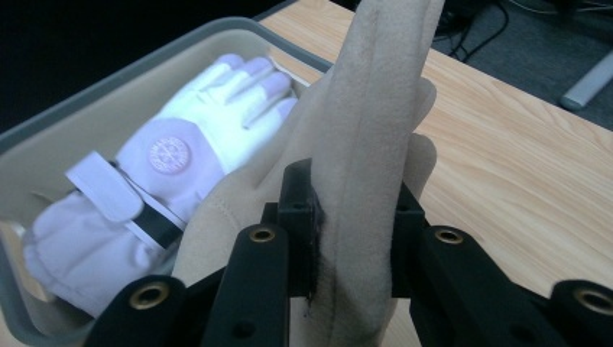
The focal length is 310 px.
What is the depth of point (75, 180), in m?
0.223
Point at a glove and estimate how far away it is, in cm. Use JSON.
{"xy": [100, 239], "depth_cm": 20.7}
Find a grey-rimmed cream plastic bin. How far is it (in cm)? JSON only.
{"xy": [90, 123], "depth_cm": 27.6}
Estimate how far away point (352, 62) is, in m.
0.085
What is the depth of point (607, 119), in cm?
107.2
